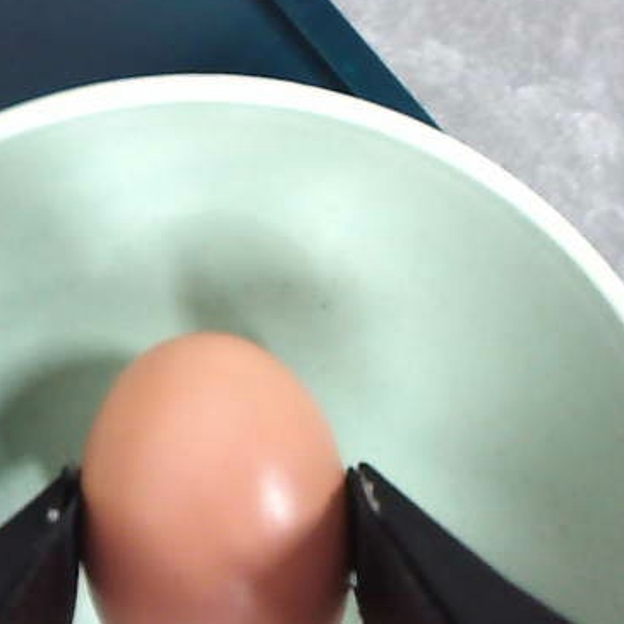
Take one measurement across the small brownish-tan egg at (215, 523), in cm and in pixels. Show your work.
Physical size ≈ 3.8 cm
Opposite edges: (86, 529), (345, 519)
Size in the image = √((345 − 86)² + (529 − 519)²) = 259 px
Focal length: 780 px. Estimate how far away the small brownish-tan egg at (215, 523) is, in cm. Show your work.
Distance = focal length × physical size / size in the image = 780 × 3.8 / 259 = 11.4 cm
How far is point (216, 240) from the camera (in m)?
0.134
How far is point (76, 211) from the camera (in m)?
0.118
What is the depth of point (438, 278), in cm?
12.5
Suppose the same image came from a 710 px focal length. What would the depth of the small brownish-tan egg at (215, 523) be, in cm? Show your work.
Distance = focal length × physical size / size in the image = 710 × 3.8 / 259 = 10.4 cm
